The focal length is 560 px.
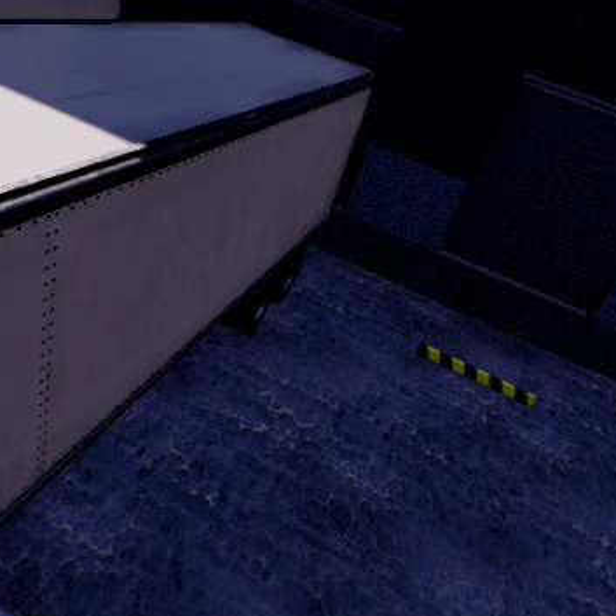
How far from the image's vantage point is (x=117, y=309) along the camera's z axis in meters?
4.55

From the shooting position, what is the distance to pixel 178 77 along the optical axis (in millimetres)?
5692

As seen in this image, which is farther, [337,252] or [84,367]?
[337,252]

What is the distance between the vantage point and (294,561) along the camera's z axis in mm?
6272

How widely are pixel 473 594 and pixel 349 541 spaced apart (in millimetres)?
1548

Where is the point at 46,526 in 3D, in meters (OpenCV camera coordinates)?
(-2.74, 2.28, 5.77)

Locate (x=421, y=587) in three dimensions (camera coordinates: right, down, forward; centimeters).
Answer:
(130, 322, 647)

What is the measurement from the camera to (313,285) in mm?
11155

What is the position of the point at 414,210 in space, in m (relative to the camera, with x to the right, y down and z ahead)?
(2.00, -1.84, 10.59)

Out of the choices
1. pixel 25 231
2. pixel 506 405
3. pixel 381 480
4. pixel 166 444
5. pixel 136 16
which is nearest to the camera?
pixel 25 231

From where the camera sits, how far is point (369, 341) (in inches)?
399

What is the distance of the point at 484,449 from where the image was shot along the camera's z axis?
8.68 m

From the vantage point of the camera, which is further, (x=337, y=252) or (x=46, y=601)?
(x=337, y=252)

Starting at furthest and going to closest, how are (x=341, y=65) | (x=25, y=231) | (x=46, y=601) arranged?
(x=341, y=65)
(x=46, y=601)
(x=25, y=231)

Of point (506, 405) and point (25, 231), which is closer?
point (25, 231)

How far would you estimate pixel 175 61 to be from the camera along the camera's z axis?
20.3ft

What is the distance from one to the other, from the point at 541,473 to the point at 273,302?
17.1ft

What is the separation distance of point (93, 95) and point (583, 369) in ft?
34.7

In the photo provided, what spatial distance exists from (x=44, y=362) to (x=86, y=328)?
433 mm

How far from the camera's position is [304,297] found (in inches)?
421

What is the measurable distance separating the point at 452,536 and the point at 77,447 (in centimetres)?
480

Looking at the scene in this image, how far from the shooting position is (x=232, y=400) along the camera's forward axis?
26.2 feet

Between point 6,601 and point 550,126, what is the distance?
31.9 feet
